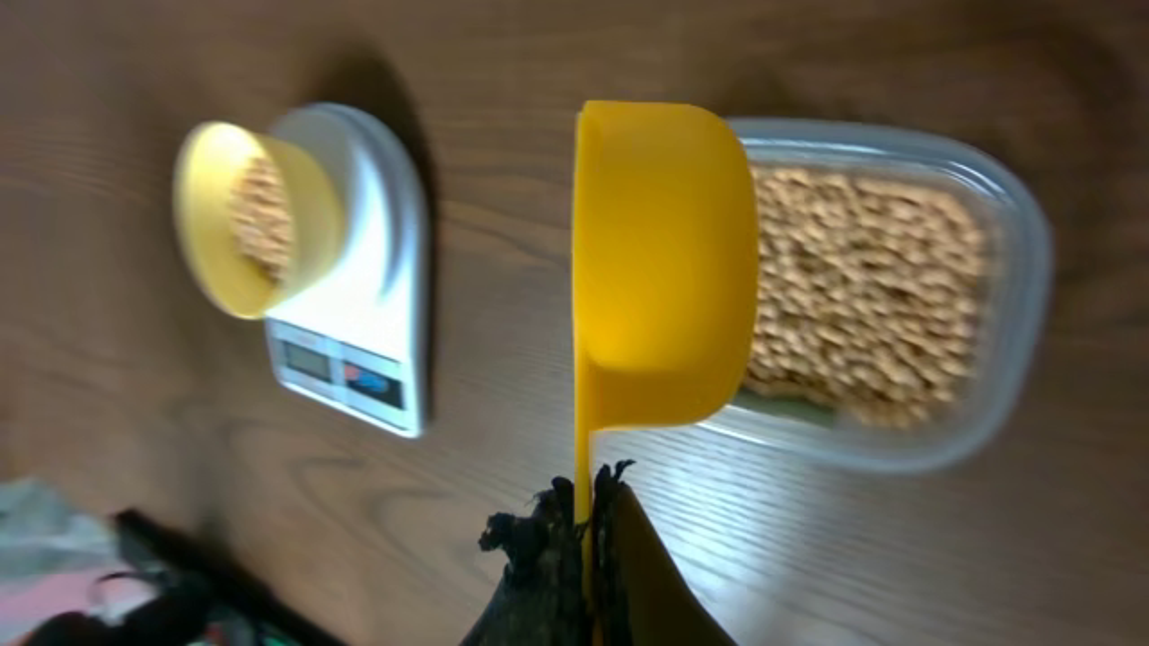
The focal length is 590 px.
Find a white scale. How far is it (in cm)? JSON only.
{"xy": [349, 329], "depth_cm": 41.0}
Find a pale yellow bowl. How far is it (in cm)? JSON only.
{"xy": [221, 146], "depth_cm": 36.4}
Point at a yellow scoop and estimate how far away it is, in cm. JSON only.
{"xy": [665, 253], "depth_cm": 8.8}
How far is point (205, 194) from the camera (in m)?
0.384
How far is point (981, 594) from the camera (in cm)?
26.5
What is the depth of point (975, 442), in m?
0.189
